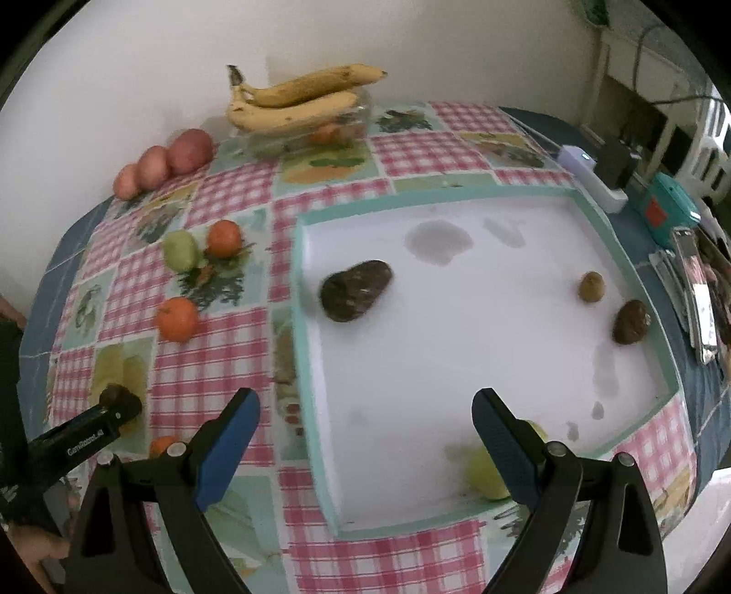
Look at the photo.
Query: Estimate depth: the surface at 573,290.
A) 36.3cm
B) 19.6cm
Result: B) 19.6cm
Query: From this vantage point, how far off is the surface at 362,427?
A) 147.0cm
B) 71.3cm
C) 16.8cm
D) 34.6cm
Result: C) 16.8cm
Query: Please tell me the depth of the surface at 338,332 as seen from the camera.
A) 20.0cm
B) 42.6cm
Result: A) 20.0cm
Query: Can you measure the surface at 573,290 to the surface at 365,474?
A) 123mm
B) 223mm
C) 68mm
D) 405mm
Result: B) 223mm
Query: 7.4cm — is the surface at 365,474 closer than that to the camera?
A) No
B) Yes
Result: A) No
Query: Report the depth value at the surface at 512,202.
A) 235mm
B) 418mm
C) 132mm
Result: A) 235mm
